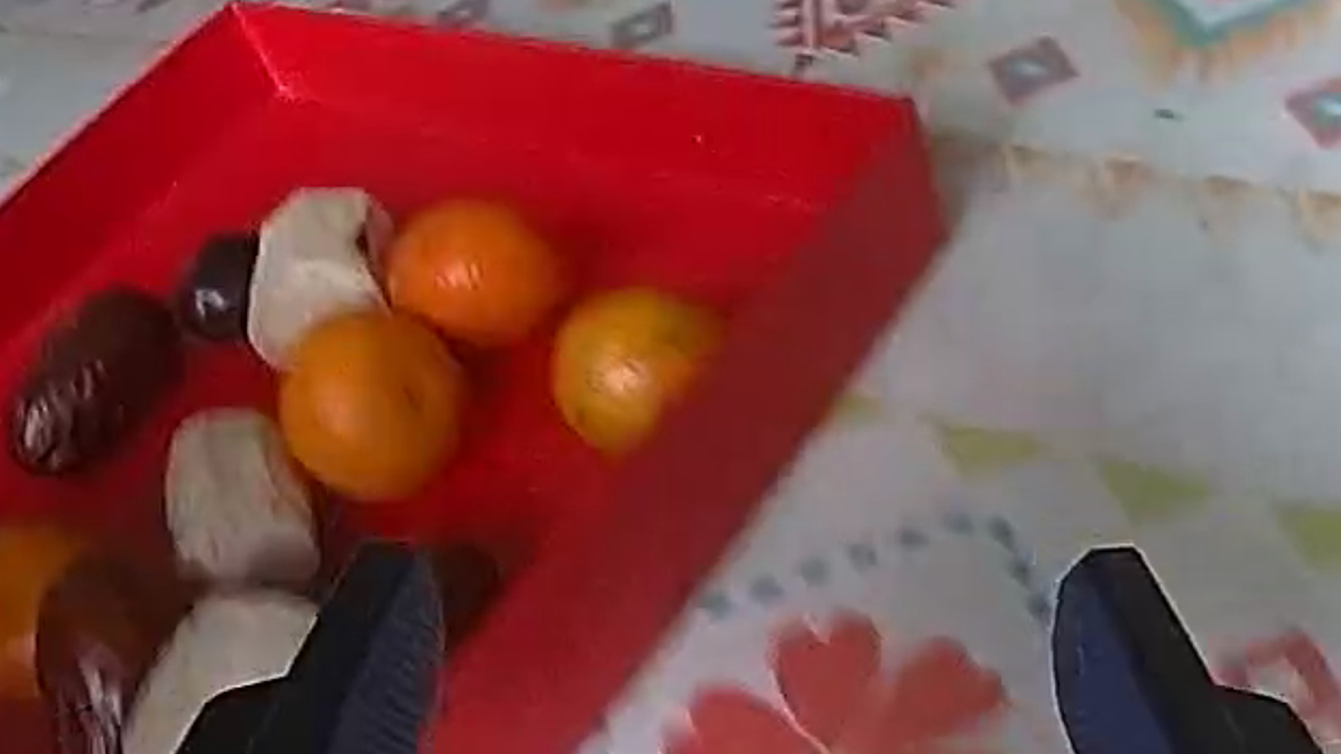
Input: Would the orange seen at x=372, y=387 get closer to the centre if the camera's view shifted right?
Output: No.
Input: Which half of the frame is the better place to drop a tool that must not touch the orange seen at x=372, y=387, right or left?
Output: Right.
